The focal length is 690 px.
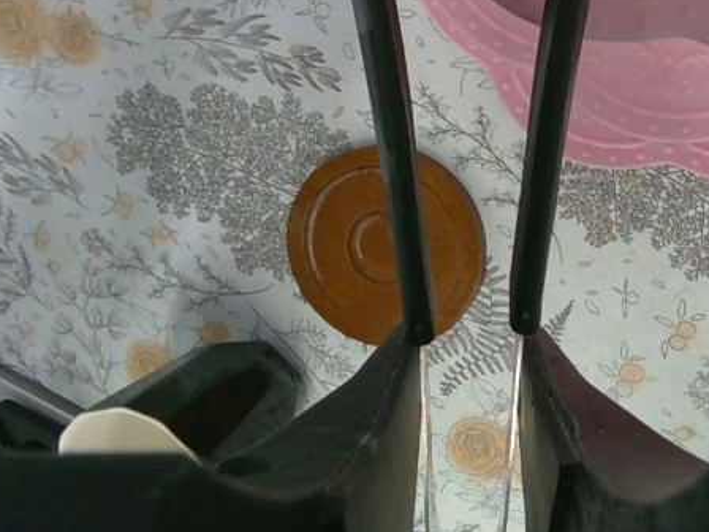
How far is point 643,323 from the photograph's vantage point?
331 mm

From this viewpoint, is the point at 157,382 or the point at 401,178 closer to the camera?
the point at 401,178

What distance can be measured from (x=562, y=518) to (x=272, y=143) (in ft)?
1.087

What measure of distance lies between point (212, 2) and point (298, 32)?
5.1 cm

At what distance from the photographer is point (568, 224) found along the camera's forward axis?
33.3cm

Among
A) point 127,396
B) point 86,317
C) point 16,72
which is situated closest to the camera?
point 127,396

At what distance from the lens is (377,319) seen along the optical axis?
380 mm

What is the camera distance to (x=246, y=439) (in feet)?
1.148

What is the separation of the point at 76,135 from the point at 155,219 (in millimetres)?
68

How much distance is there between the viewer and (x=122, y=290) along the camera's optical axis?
456 millimetres

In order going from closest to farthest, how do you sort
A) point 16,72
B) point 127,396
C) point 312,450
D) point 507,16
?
point 312,450 → point 507,16 → point 127,396 → point 16,72

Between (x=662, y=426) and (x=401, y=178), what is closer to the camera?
(x=401, y=178)

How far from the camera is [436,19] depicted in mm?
314

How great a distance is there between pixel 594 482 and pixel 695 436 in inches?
12.74

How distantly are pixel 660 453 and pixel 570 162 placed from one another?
10.66 inches

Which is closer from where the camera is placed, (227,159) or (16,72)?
(227,159)

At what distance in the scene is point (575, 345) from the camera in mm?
349

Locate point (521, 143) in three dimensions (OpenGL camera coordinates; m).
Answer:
(0.083, 0.061, -0.332)

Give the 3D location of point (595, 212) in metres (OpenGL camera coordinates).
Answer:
(0.120, 0.026, -0.326)

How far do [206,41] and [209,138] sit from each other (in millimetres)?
52

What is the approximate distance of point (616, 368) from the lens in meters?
0.343

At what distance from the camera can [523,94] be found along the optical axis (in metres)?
0.309

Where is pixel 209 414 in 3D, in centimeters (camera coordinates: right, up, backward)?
(-6.6, -7.0, -34.1)
